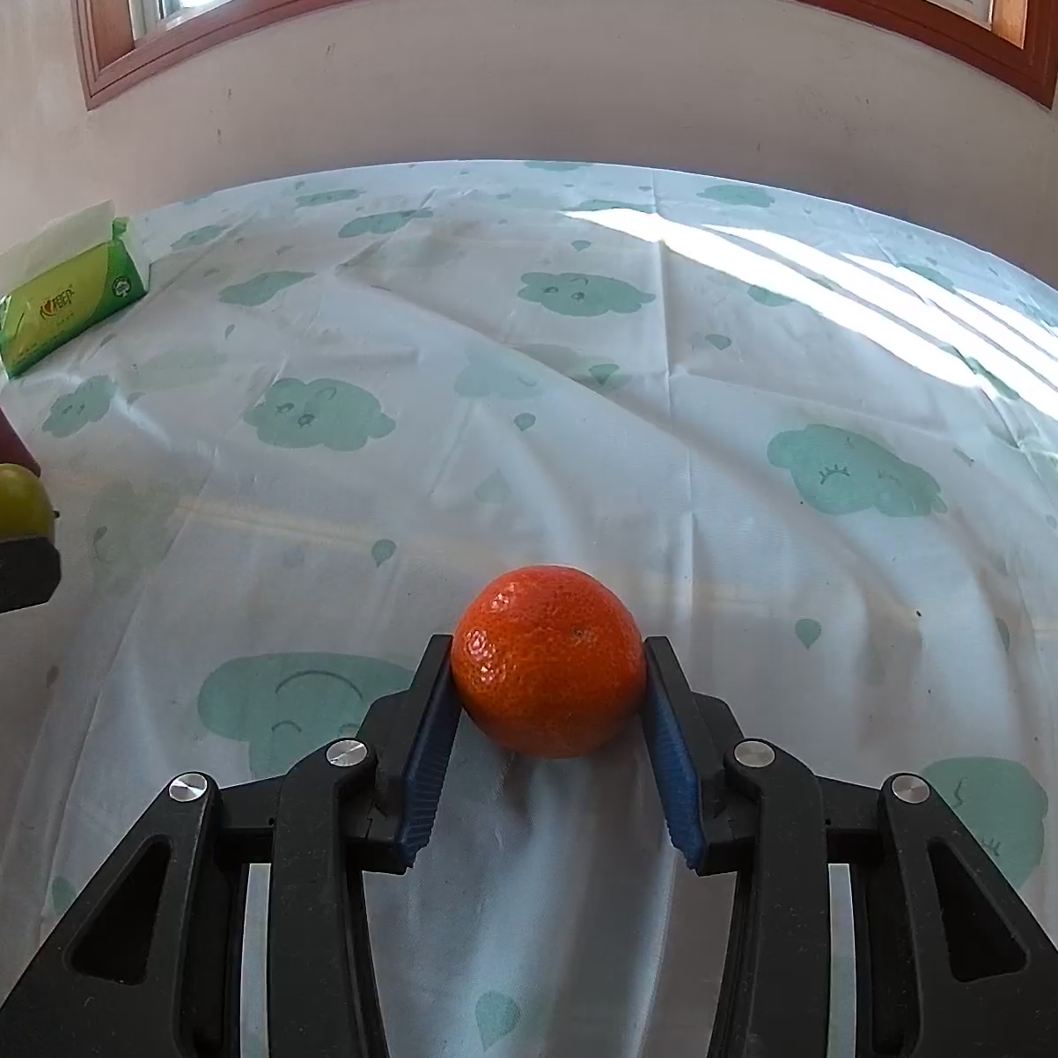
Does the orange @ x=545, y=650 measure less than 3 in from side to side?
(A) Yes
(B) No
(A) Yes
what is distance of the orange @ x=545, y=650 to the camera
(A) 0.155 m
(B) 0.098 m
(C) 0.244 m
(B) 0.098 m
